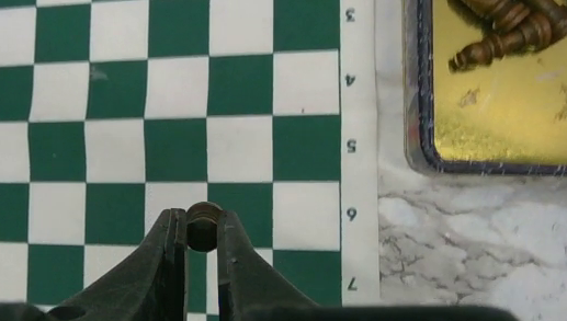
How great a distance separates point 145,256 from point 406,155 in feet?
0.623

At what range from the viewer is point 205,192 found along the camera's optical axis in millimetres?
268

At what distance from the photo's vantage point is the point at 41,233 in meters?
0.270

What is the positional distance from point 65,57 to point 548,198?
0.926ft

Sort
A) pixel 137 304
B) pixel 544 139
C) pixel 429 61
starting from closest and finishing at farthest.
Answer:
pixel 137 304 < pixel 429 61 < pixel 544 139

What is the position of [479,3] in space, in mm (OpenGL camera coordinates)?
(98, 79, -255)

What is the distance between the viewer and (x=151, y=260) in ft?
0.320

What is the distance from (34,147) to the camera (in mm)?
273

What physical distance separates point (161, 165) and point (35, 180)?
8.0 centimetres

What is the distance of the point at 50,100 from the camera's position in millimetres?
275

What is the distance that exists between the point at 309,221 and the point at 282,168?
0.033 meters

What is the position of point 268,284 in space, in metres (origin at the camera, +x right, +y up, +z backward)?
(-0.003, -0.023, -0.087)

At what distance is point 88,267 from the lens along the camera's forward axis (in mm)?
268

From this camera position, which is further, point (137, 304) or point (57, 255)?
point (57, 255)

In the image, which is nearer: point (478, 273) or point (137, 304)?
point (137, 304)

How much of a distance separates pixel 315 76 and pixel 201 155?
0.078m

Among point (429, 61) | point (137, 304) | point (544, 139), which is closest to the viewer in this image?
point (137, 304)

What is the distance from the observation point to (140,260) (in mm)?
98

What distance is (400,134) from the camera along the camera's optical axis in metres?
0.268

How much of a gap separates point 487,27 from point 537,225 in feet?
0.349

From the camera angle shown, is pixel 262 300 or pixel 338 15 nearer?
pixel 262 300

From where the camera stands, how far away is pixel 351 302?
26.3 cm

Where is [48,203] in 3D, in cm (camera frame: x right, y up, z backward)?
(-14.2, -2.6, -27.1)
